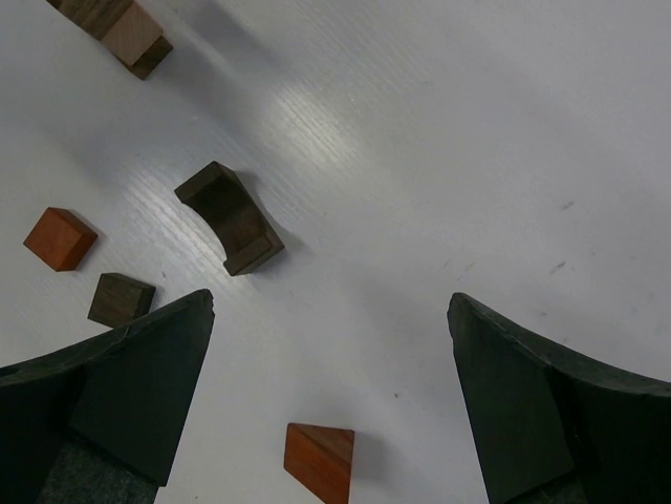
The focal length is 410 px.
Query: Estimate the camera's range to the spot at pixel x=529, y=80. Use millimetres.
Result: 242 mm
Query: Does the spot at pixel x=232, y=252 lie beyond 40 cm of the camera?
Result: nope
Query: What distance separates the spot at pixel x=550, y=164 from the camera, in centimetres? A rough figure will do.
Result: 24 cm
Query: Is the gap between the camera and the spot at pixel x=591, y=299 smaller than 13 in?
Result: yep
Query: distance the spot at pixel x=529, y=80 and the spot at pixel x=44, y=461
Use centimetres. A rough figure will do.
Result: 27 cm
